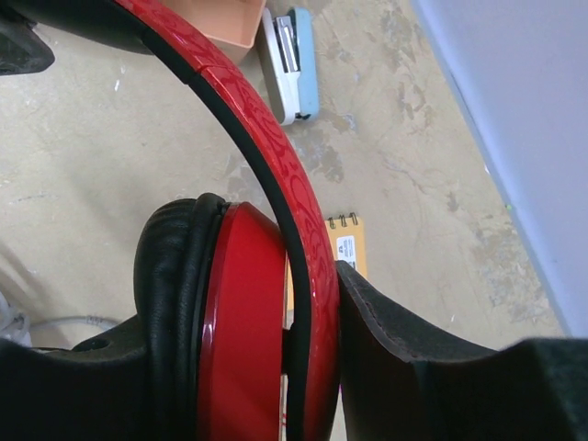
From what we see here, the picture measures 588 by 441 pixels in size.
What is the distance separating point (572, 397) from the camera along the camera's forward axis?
0.033m

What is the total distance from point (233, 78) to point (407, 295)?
1.337 ft

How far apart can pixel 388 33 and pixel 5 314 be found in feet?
1.460

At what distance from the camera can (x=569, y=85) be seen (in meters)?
0.397

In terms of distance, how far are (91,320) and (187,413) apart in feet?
0.974

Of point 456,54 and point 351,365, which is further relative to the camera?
point 456,54

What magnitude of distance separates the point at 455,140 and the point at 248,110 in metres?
0.447

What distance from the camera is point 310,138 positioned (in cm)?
40.3

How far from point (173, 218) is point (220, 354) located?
0.109ft

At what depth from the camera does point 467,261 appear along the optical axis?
484 mm

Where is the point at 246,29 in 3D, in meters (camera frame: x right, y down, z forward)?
(-0.043, -0.169, 0.355)

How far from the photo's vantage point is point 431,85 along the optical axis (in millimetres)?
463

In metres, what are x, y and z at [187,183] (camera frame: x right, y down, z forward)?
(-0.096, -0.033, 0.356)

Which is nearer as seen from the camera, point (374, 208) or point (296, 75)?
point (296, 75)

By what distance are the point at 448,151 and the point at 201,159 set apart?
28.8 cm

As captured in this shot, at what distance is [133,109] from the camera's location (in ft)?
1.110

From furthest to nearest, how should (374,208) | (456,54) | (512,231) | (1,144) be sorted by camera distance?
(512,231) > (456,54) > (374,208) > (1,144)

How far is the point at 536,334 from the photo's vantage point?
0.531 metres

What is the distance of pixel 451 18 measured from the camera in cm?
45.1

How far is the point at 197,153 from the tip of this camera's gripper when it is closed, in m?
0.239

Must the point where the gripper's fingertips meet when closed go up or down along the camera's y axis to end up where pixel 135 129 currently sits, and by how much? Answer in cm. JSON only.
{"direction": "up", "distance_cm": 9.6}

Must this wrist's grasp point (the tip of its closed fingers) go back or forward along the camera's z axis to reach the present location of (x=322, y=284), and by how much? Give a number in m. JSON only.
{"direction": "back", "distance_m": 0.061}

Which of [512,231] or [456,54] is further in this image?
[512,231]

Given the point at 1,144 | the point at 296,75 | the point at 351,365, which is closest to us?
the point at 351,365

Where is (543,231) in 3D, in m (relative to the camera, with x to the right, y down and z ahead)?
(0.317, 0.014, 0.516)

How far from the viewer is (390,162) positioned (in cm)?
44.1

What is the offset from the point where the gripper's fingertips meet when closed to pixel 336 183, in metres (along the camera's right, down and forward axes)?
(0.051, -0.056, 0.265)
